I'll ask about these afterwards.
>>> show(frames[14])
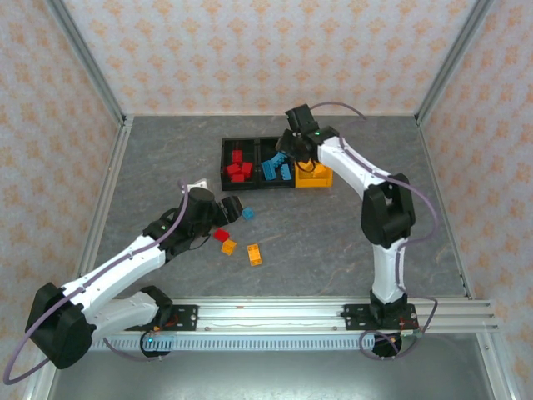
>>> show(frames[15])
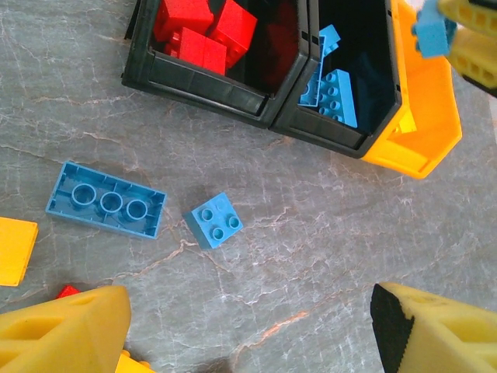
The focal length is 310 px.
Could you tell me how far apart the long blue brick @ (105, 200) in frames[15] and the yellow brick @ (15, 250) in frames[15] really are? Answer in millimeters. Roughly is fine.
About 54 millimetres.
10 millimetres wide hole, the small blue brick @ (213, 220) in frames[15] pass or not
No.
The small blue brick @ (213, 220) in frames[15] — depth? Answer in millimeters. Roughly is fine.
Its depth is about 226 millimetres.
